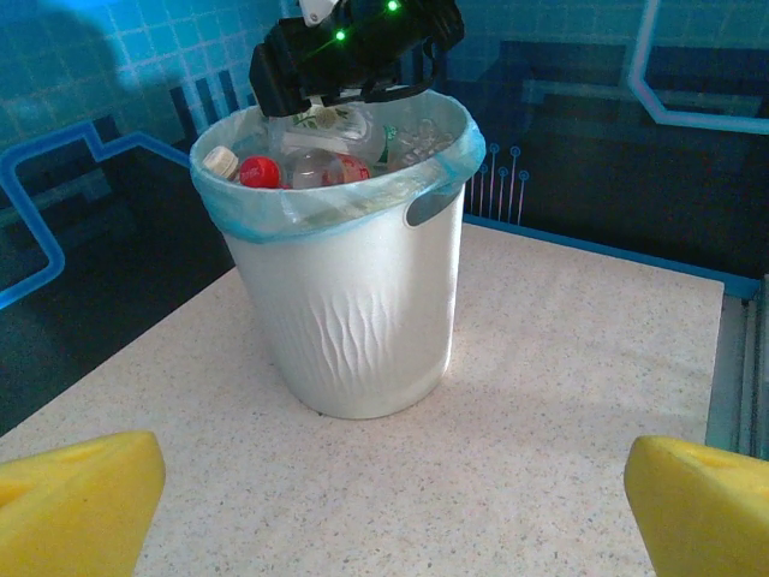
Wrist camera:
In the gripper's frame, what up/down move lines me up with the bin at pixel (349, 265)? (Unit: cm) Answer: Down: 7.9 cm
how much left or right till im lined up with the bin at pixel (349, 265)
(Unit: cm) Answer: Left: 3.4 cm
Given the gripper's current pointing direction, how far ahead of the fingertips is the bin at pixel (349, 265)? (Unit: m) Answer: Approx. 0.270 m
